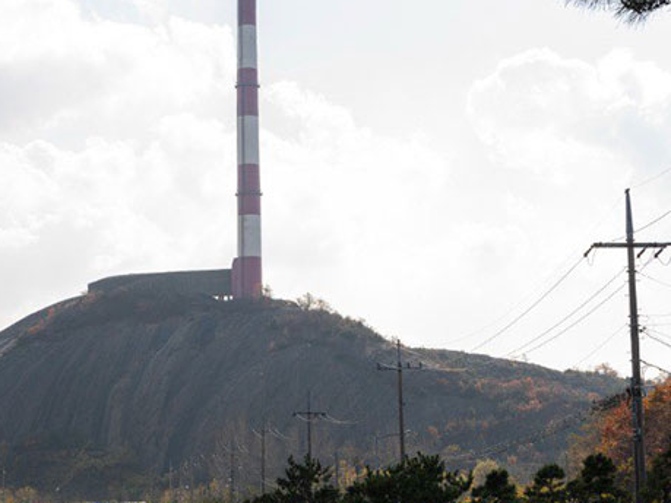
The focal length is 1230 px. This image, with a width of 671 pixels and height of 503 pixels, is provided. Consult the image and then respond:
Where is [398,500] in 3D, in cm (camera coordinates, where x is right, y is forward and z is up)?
(219, 4403, -883)

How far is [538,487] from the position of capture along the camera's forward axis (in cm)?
4824

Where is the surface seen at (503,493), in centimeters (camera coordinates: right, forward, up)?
(589, 4447, -858)

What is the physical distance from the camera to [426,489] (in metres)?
40.7

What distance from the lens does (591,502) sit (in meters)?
53.7

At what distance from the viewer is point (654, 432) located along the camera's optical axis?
81.9 meters

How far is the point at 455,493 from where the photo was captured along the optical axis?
42.0 metres

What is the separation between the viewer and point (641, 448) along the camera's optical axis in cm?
3962

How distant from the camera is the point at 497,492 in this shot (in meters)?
44.8

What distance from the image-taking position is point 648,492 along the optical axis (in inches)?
1762

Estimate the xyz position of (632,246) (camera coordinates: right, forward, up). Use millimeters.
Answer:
(9942, 43024, 168)

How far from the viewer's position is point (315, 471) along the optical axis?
173 feet
